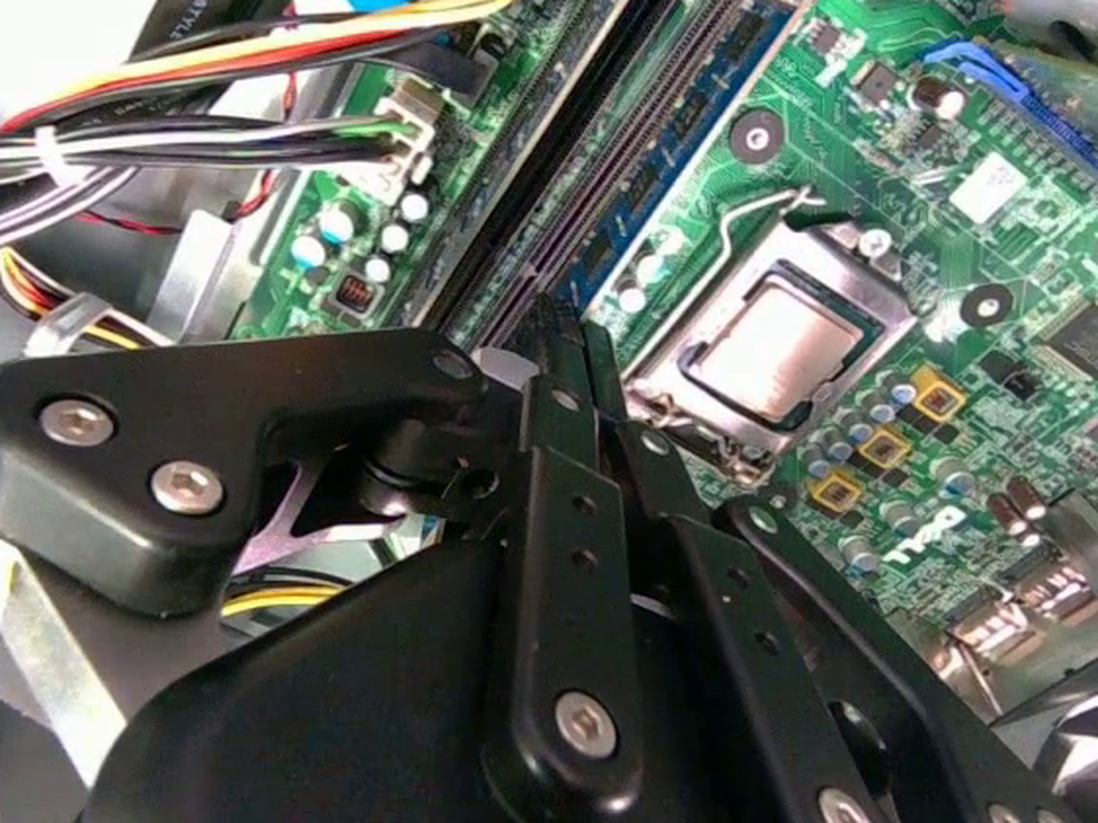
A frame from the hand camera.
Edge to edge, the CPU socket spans 6.2 cm.
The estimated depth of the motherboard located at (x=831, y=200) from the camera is 17.7 cm.
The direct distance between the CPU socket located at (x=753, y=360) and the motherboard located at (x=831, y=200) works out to 4.2 cm.
